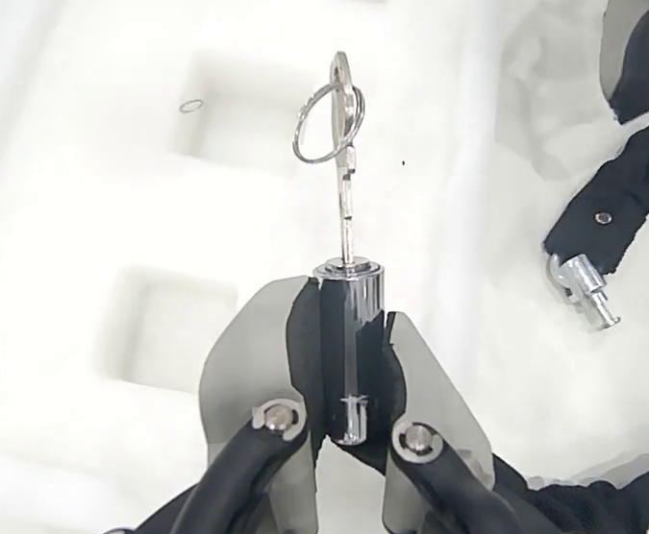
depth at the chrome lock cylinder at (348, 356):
11.5 cm
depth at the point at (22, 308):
16.7 cm
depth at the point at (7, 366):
15.9 cm
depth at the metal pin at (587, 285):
19.6 cm
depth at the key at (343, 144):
10.9 cm
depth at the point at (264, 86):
21.0 cm
